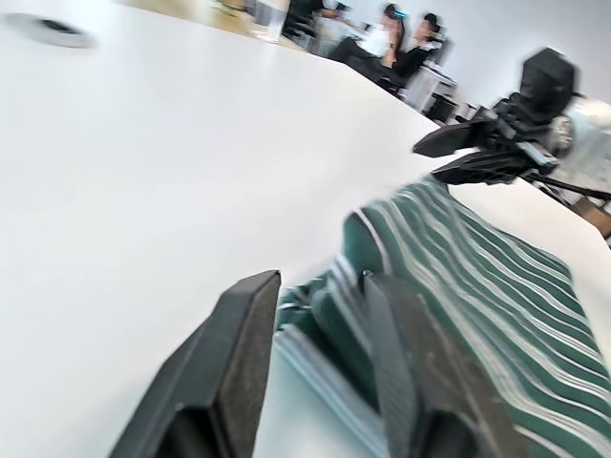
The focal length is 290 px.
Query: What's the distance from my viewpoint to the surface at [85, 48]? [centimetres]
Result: Approx. 24.8 cm.
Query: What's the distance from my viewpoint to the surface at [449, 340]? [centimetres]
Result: Approx. 6.5 cm.
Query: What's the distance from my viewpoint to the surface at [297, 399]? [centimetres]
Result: Approx. 10.4 cm.
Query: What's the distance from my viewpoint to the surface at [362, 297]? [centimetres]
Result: Approx. 10.0 cm.
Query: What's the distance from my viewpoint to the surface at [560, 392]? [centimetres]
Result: Approx. 16.3 cm.
